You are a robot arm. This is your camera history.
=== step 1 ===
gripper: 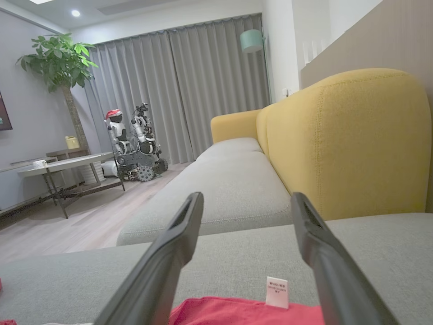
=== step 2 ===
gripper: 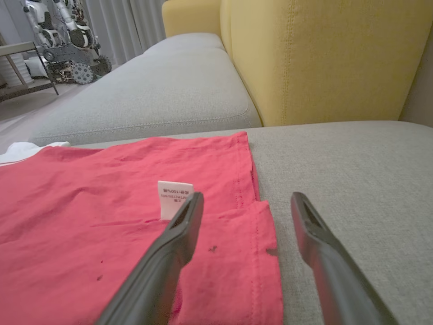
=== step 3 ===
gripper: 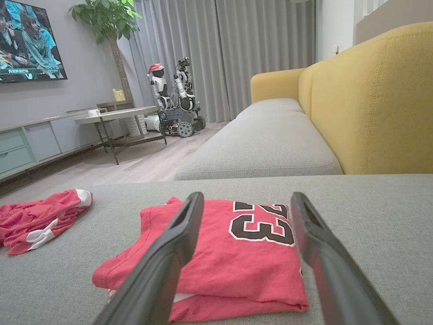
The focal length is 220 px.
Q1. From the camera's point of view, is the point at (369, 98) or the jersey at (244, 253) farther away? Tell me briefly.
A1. The point at (369, 98), it's more distant.

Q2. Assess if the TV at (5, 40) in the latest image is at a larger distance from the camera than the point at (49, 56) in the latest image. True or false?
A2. False

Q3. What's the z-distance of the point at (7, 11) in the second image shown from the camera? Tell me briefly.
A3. Depth: 308.6 centimetres.

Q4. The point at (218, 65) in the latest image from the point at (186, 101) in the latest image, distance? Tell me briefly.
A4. About 103.2 centimetres, straight-line.

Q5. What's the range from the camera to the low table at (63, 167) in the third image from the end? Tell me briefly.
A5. It's about 202.8 centimetres away.

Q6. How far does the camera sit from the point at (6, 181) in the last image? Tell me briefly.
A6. 226.6 centimetres, roughly.

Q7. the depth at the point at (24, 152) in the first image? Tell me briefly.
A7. Around 273.7 centimetres.

